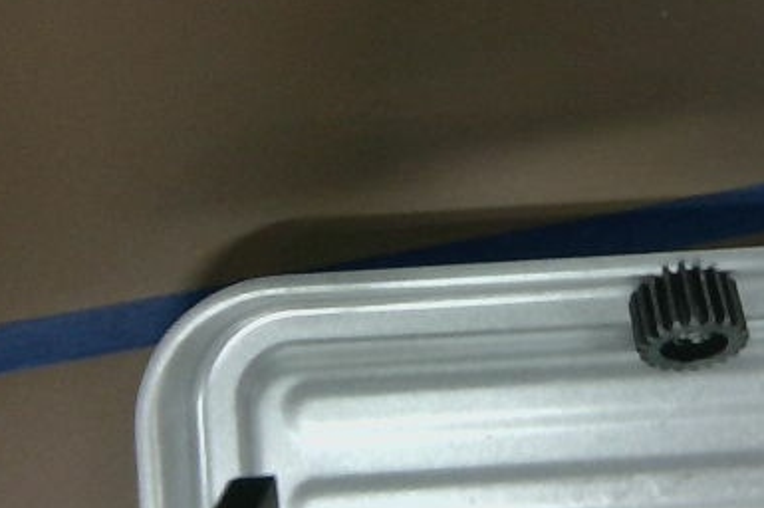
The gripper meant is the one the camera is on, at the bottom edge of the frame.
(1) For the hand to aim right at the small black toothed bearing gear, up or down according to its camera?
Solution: Up
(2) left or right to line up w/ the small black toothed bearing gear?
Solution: Right
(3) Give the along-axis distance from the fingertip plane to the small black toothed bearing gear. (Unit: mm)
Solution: Approx. 17 millimetres
